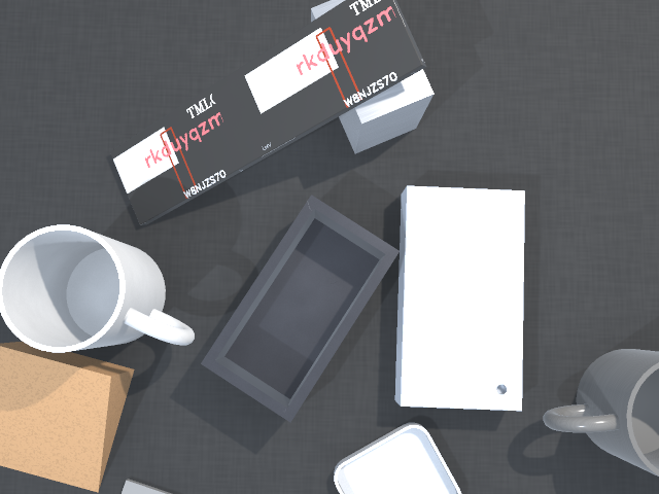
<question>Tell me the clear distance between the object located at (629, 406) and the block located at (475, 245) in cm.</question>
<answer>1.4 cm</answer>
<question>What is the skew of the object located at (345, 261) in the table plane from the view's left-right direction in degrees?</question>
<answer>57 deg</answer>
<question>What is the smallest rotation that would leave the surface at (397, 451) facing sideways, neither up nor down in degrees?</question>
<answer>90 deg</answer>
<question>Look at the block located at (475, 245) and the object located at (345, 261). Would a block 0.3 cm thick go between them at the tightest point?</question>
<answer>yes</answer>
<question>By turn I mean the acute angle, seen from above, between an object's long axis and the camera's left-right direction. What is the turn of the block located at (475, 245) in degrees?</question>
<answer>88 deg</answer>
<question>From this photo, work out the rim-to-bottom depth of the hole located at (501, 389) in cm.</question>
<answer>0.7 cm</answer>
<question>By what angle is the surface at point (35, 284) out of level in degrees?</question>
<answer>90 deg</answer>
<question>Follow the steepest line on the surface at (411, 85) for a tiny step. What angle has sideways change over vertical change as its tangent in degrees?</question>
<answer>90 deg</answer>
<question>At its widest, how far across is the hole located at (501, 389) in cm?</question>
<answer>0.7 cm</answer>
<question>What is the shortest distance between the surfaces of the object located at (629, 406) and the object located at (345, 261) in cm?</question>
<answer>13.7 cm</answer>
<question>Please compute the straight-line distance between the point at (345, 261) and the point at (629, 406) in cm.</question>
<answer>20.3 cm</answer>
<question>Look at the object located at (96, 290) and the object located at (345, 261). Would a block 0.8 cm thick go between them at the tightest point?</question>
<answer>yes</answer>
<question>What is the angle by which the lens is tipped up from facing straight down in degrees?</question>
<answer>6 deg</answer>
